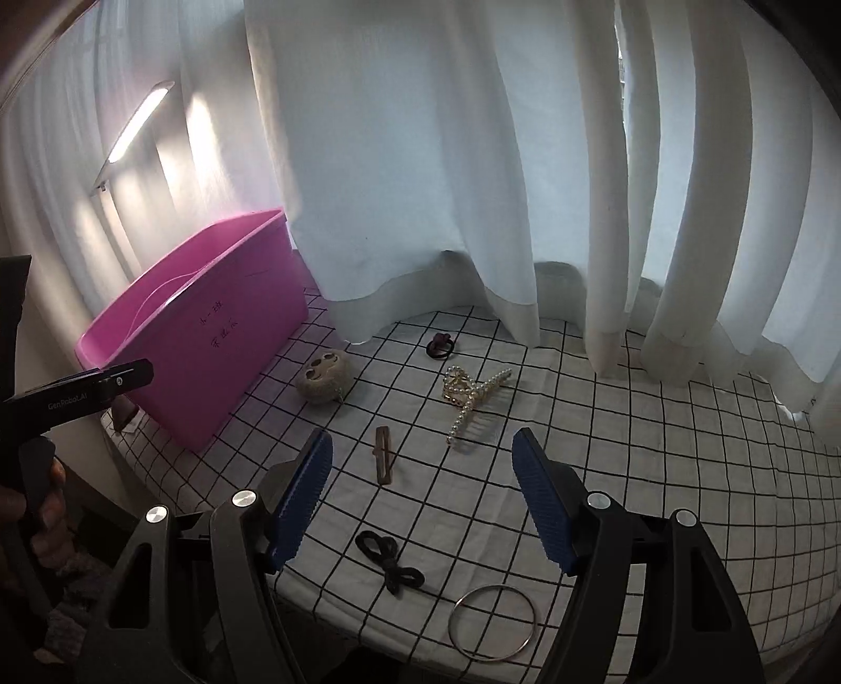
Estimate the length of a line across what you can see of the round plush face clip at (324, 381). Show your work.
True size: about 7.2 cm
Opposite edges: (302, 398), (351, 363)
Size in the image = sqrt((351 - 302)^2 + (398 - 363)^2) = 60 px
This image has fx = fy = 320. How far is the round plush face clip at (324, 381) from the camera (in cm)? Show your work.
Distance from the camera = focal length * true size / size in the image = 320 * 7.2 / 60 = 38.4 cm
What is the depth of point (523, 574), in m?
0.219
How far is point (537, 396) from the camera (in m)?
0.347
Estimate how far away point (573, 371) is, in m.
0.365
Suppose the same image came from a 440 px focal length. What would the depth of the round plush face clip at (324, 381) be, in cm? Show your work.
Distance from the camera = focal length * true size / size in the image = 440 * 7.2 / 60 = 52.8 cm
